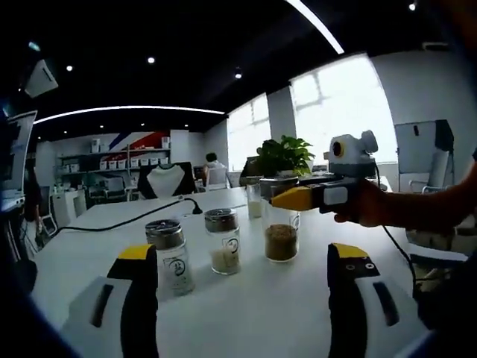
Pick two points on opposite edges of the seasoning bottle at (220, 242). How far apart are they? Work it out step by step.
Physical span ≈ 3.9 cm
Endpoints: (209, 244), (239, 239)
Span in pixels = sqrt((239 - 209)^2 + (244 - 239)^2) = 30 px
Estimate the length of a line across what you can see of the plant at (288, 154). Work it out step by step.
Physical span ≈ 37.1 cm
Endpoints: (258, 156), (313, 154)
Span in pixels = sqrt((313 - 258)^2 + (156 - 154)^2) = 55 px
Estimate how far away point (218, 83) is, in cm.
300.4
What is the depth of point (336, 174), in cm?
22.3
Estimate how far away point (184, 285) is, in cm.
14.0
